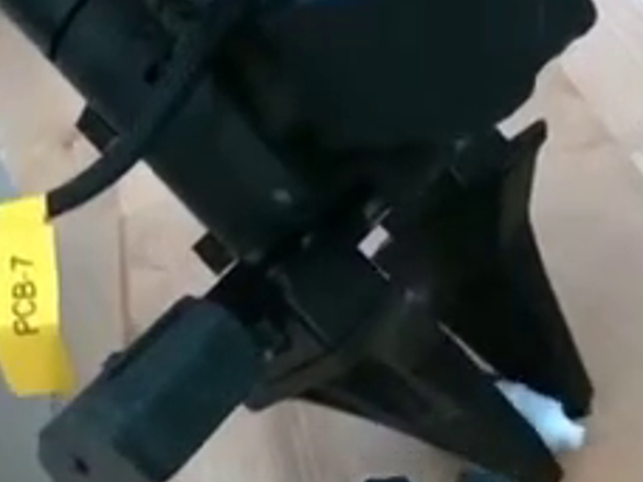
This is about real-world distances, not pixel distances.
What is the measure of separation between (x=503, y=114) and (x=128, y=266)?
0.220 m

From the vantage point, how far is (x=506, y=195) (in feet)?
0.751

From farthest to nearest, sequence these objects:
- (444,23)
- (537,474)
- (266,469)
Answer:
(266,469)
(537,474)
(444,23)

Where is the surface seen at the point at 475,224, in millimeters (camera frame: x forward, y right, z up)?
(232, 39, 4)

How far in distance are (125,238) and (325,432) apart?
0.489 ft

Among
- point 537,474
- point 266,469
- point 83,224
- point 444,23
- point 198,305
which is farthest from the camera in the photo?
point 83,224

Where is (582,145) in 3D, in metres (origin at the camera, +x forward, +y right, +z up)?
(0.329, 0.093, 0.034)

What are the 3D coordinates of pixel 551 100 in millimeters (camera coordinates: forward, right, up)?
(354, 88, 53)

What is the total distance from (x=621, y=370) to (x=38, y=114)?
0.350m

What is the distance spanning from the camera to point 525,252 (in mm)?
234

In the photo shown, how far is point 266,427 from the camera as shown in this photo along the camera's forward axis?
0.281 meters

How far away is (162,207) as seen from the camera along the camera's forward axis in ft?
1.273

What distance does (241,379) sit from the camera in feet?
0.611

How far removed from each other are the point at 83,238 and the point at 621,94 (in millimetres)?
224

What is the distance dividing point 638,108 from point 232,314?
0.195 m

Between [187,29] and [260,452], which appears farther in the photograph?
[260,452]

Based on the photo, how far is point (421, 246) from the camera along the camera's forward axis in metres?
0.239

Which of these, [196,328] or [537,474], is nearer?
[196,328]

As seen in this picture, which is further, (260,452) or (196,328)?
(260,452)

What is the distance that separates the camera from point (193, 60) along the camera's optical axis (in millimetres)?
181

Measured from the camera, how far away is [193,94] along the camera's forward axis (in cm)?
19.3

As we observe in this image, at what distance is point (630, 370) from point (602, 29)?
17.6 cm

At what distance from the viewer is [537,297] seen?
0.767 ft
